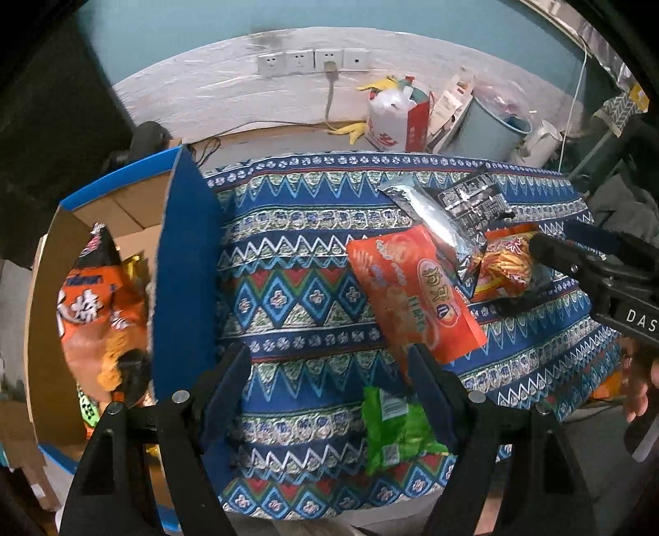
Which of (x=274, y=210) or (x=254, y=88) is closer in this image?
(x=274, y=210)

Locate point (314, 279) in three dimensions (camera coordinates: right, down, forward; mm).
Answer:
(-13, 2, 246)

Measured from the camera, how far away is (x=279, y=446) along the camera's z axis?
18.4 cm

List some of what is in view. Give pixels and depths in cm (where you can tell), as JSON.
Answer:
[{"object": "orange chip bag", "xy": [101, 313]}, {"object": "patterned cloth", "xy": [296, 288], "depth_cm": 23.8}, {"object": "orange snack pack", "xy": [416, 292], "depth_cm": 22.6}, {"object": "white kettle", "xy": [539, 140]}, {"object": "silver pack", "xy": [432, 218], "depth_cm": 25.9}, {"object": "pale blue bin", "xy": [490, 128], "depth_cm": 57.4}]

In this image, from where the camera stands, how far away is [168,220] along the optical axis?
153 mm

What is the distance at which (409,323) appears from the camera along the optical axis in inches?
8.61

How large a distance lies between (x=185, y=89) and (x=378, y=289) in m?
0.859

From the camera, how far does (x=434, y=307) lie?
0.742 feet

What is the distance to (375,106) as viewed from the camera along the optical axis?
1.868 ft

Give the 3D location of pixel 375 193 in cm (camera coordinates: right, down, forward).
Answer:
(5.8, -10.1, 28.8)

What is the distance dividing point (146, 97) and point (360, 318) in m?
0.945

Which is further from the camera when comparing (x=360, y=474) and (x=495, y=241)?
(x=495, y=241)

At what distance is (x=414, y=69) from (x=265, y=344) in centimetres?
87.8

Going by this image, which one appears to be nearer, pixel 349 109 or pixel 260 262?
pixel 260 262

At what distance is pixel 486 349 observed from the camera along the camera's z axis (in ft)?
0.787

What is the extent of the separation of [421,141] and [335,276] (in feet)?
2.207

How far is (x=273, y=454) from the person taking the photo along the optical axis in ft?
0.597

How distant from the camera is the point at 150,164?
182 mm
